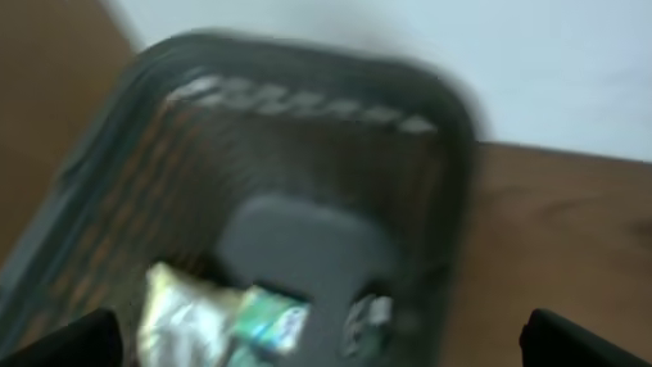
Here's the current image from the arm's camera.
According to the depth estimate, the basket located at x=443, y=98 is 0.317 m from the camera.
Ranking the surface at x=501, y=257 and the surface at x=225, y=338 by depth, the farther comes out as the surface at x=501, y=257.
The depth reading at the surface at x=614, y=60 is 0.437 m.
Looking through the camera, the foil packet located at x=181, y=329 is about 0.397 m away.
